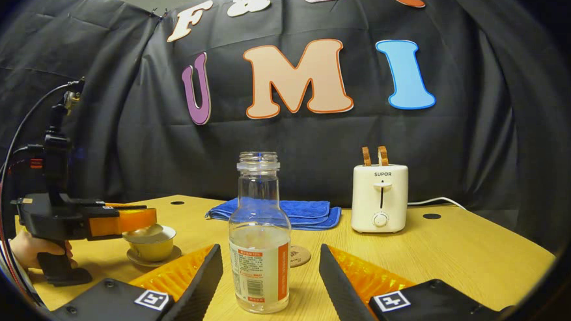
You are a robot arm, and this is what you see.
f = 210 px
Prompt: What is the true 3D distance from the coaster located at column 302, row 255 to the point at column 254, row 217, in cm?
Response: 20.0 cm

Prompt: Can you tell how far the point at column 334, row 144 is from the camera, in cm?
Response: 64.3 cm

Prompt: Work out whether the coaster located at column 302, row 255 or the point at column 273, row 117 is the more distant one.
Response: the point at column 273, row 117

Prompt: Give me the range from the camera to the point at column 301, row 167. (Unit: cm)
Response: 68.0 cm

